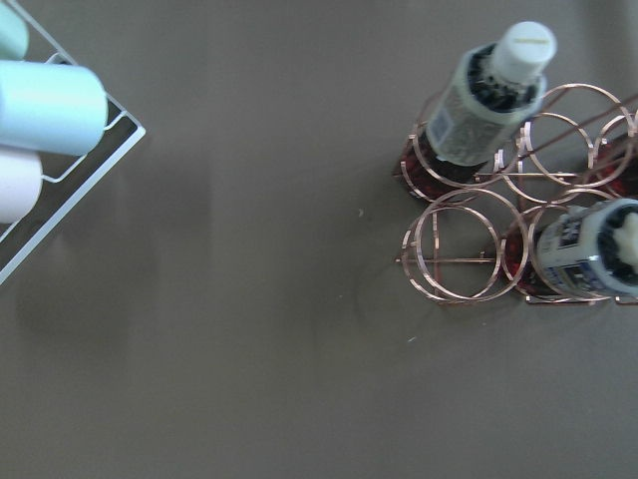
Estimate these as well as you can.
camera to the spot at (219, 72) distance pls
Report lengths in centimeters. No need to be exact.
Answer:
Roughly 50cm from the viewpoint.
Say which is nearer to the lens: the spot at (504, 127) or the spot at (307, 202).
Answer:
Should be the spot at (504, 127).
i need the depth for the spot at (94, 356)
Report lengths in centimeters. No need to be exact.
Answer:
I'd say 45cm.
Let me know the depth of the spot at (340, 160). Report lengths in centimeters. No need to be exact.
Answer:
Roughly 48cm.
